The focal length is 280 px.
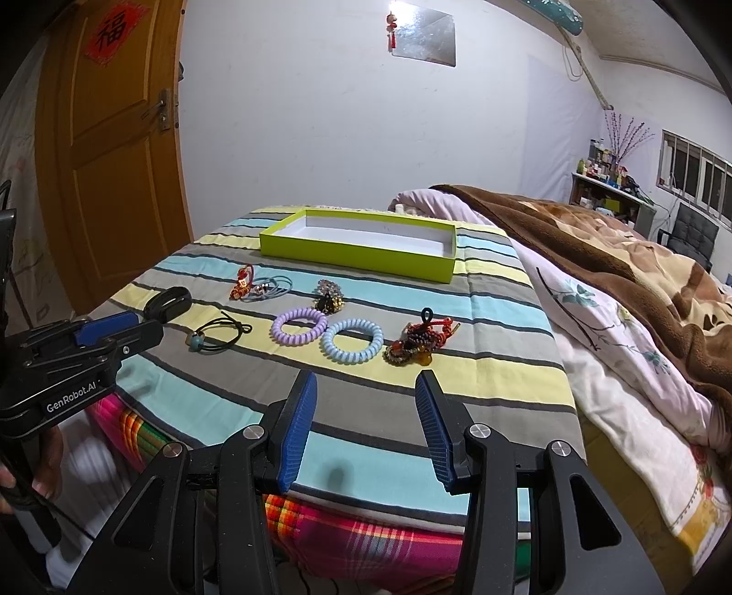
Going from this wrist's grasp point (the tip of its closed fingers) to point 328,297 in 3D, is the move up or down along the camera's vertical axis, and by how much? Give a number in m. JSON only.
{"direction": "up", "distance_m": 0.046}

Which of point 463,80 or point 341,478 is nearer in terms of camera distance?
point 341,478

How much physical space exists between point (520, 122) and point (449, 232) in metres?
1.713

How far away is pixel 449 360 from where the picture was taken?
0.233 m

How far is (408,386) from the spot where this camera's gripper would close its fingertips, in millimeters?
91

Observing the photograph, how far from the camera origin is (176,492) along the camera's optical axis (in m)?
0.048

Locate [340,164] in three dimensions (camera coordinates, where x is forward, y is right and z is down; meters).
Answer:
(1.324, -0.119, -0.741)

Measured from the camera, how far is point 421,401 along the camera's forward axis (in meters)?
0.109

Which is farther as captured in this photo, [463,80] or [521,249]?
[463,80]

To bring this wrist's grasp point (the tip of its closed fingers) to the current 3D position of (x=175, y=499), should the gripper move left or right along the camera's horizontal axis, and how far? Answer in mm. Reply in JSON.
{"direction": "left", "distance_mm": 48}

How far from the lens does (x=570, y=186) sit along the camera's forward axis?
175.2 centimetres

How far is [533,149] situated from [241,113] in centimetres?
187.2

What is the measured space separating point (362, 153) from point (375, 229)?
1.066 metres

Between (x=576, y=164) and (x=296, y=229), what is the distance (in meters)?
2.484

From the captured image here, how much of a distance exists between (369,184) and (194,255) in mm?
1213

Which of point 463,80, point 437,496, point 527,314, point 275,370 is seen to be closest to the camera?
point 437,496

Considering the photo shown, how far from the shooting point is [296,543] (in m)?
0.114

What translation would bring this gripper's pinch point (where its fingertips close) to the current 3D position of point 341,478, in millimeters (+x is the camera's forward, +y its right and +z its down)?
(15, -14, 64)

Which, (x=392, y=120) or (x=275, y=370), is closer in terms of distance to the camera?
(x=275, y=370)

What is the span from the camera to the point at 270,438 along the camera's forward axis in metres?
0.076

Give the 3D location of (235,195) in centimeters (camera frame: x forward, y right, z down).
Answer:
(126.9, -66.0, -57.7)

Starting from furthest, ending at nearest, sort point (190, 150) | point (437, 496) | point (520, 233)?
1. point (190, 150)
2. point (520, 233)
3. point (437, 496)

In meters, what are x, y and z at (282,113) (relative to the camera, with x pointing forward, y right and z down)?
(1.096, -0.398, -0.947)

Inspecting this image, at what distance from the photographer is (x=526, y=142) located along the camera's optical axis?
1.466 m

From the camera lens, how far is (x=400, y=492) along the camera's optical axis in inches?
5.35

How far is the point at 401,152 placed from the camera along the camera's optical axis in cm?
136.1

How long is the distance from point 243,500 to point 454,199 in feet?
2.705
